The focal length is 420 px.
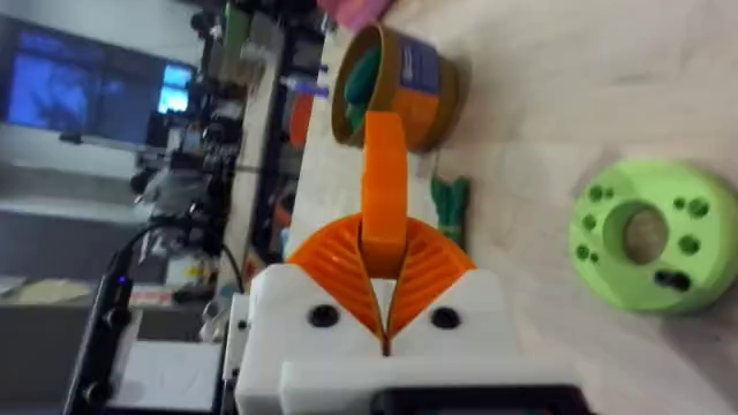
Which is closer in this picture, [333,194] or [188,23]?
[333,194]

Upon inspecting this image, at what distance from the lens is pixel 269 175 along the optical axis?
6.774 ft

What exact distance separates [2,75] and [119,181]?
1519 millimetres

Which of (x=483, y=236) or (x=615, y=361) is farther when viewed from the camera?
(x=483, y=236)

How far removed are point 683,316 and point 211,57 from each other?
249.2 cm

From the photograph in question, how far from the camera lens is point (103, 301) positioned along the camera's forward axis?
38.4 cm

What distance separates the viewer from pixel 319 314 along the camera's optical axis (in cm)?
12.6

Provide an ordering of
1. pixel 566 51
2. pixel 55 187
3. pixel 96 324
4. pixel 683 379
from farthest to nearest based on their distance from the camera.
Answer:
1. pixel 55 187
2. pixel 96 324
3. pixel 566 51
4. pixel 683 379

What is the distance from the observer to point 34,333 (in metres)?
3.611

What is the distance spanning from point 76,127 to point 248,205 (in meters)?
3.926

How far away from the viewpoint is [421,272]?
142 millimetres

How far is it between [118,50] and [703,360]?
5800mm

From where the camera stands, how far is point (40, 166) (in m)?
4.748

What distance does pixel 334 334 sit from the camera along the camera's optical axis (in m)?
0.116

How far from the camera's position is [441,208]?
0.407m

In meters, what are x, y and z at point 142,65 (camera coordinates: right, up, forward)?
(-2.695, 1.587, 4.898)

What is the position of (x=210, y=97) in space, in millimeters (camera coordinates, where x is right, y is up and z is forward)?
(-1752, 1114, 4514)
